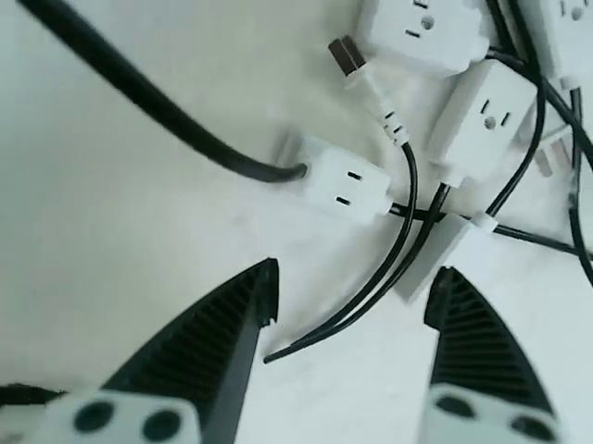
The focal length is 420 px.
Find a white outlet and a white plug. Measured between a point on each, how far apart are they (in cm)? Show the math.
White outlet: pixel (561, 23), depth ≈ 18.6 cm
White plug: pixel (491, 101), depth ≈ 18.6 cm
Offset across the image ≈ 4.7 cm
Depth offset = 18.6 − 18.6 = 0.0 cm
Distance = √(offset across the image² + depth offset²) = √(4.7² + 0.0²) = 4.7 cm
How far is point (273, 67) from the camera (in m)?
0.187
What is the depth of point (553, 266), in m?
0.229
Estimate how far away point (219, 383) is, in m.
0.083
